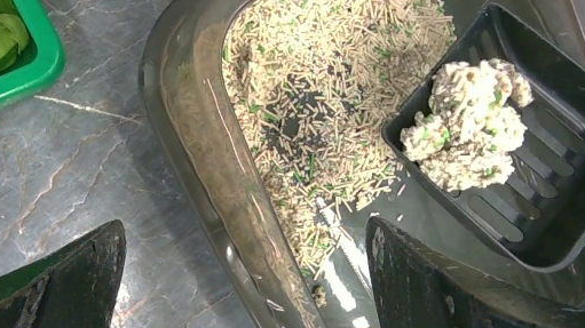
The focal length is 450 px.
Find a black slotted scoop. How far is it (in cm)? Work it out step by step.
Location: (537, 218)
Edge pixels: (457, 218), (582, 69)
Apparent size = sqrt((582 - 457)**2 + (218 - 69)**2) = 194 px
True size ~ 9.6 cm
Distance from the camera = focal length * true size / apparent size = 450 * 9.6 / 194 = 22.3 cm
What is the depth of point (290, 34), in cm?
30.8
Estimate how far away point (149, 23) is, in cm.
30.4
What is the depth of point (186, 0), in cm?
22.7
